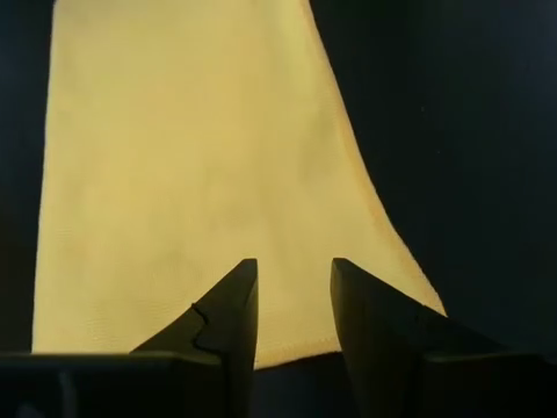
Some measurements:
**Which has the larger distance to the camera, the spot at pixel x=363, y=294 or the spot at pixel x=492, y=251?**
spot at pixel x=492, y=251

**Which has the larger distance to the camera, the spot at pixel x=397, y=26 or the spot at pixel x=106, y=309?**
spot at pixel x=397, y=26

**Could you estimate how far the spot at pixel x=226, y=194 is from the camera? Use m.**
0.210

